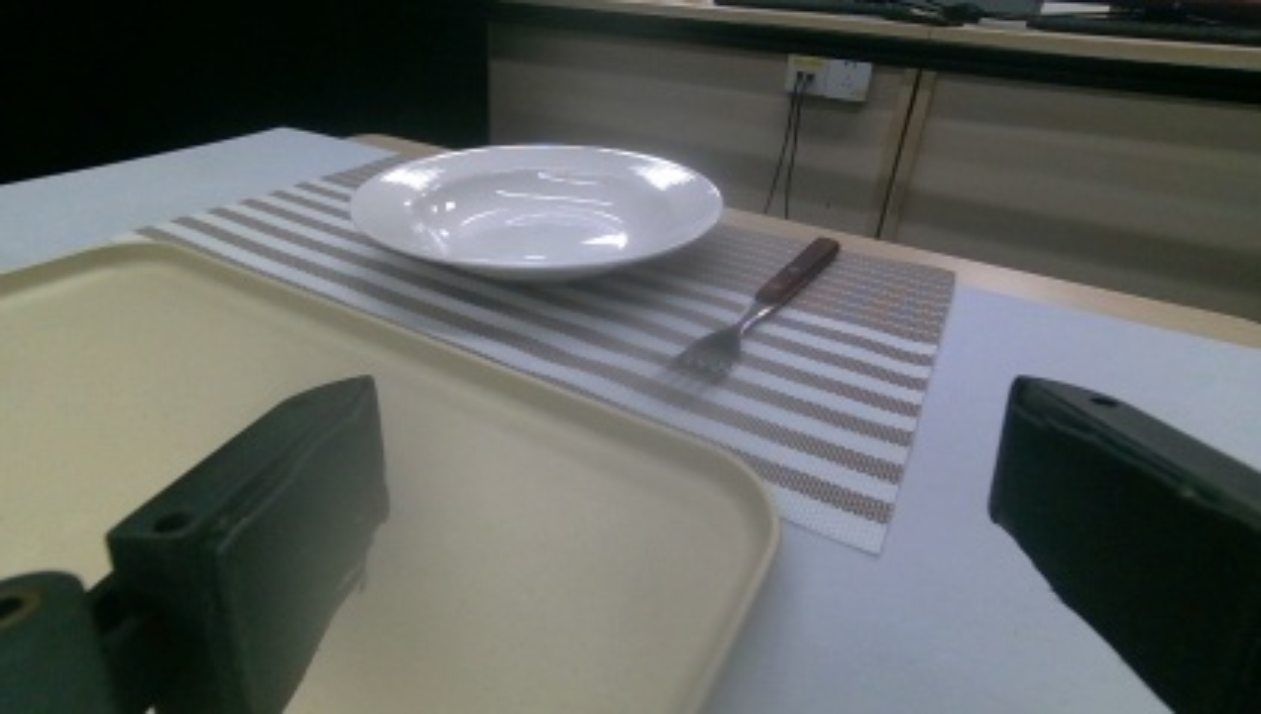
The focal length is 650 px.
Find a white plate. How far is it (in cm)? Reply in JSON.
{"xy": [507, 212], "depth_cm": 42.3}
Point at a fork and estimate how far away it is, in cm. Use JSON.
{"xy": [712, 355], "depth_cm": 29.7}
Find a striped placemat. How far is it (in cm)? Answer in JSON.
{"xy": [813, 409], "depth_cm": 26.6}
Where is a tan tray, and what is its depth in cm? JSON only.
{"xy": [581, 536], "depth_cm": 19.9}
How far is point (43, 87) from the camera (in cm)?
67.7
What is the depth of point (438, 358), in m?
0.269
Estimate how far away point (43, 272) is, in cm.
32.1
